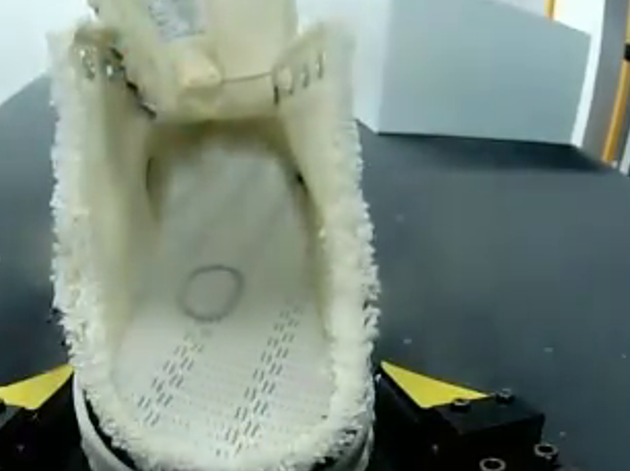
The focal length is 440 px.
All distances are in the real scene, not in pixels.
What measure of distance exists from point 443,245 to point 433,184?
0.277ft

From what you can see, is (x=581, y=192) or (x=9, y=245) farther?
(x=581, y=192)

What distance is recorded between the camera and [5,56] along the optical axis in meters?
1.138

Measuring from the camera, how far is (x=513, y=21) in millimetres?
367

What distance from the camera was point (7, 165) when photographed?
0.812 feet

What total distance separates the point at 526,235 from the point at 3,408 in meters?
0.264

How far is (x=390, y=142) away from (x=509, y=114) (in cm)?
16.4

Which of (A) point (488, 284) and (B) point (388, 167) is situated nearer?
(A) point (488, 284)

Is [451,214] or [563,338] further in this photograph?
[451,214]

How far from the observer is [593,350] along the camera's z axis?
0.521 feet

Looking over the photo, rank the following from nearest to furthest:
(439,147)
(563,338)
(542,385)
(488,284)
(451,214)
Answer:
(542,385)
(563,338)
(488,284)
(451,214)
(439,147)

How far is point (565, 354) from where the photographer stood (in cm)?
15.6

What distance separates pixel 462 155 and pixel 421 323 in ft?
0.781

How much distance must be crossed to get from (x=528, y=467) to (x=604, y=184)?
0.398 m

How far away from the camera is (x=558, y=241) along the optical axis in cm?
24.3

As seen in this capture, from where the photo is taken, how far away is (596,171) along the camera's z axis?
0.394m

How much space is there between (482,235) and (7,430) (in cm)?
23.6

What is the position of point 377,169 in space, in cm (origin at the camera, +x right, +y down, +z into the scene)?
(4.5, -4.6, 30.5)

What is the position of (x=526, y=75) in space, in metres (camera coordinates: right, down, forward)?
(0.232, -0.164, 0.403)

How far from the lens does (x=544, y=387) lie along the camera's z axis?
14.0 centimetres

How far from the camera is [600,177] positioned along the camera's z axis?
0.379 m

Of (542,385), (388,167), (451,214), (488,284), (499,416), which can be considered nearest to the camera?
(499,416)

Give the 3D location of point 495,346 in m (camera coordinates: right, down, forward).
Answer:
(0.072, 0.043, 0.158)
